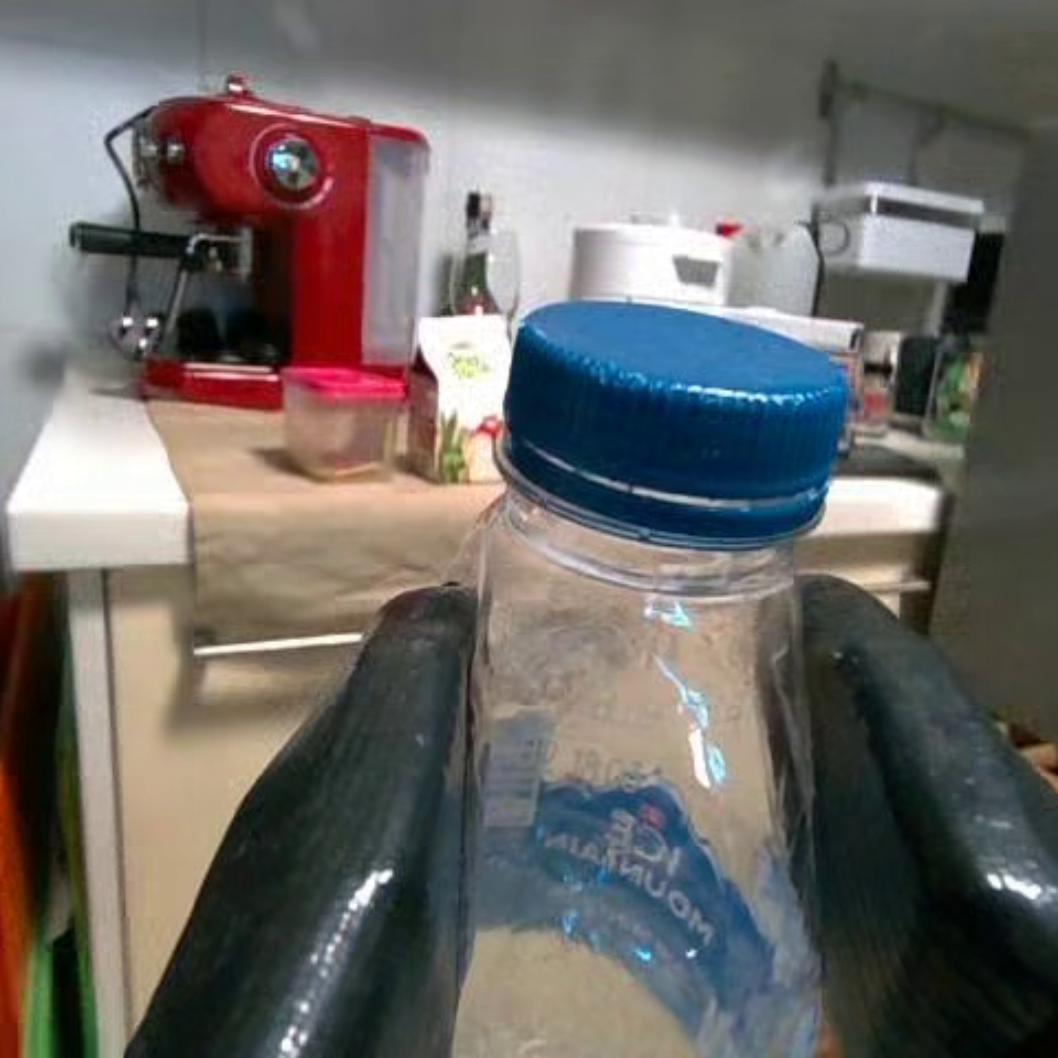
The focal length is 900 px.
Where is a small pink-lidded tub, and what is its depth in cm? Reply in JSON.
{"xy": [342, 422], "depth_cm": 57.9}
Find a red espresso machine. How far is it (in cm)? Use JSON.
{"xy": [272, 245], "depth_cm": 83.9}
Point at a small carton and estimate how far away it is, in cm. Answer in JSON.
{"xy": [461, 397], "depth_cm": 61.7}
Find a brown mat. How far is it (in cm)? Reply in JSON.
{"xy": [281, 530], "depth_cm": 53.1}
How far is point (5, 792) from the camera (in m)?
0.552
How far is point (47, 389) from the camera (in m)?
0.928
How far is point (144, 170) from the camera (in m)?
0.788
